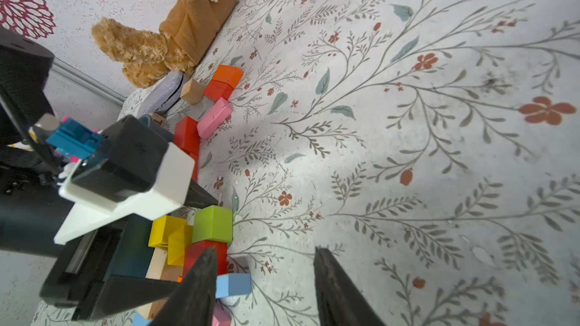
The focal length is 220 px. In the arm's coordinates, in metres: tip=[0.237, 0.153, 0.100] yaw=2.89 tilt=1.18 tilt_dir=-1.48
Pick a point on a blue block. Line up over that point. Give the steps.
Blue block: at (233, 285)
Spot straight below the gripper: (348, 274)
Gap right in the picture ≈ -0.094 m
Gap up in the picture ≈ -0.005 m
Picture right, in the arm's axes = (cos(yaw), sin(yaw)) = (cos(2.89), sin(2.89)) = (-0.969, 0.249)
Picture up, in the arm's axes = (-sin(yaw), cos(yaw)) = (-0.249, -0.969)
Move = gap right × picture right + gap up × picture up = -0.094 × (-0.969, 0.249) + (-0.005) × (-0.249, -0.969) = (0.092, -0.019) m
New position = tip + move = (0.237, 0.153) + (0.092, -0.019) = (0.329, 0.134) m
Distance to move = √(0.092² + (-0.019)²) = 0.094 m
Lined up to begin with (within 0.02 m)? 0.094 ≥ 0.02, so no
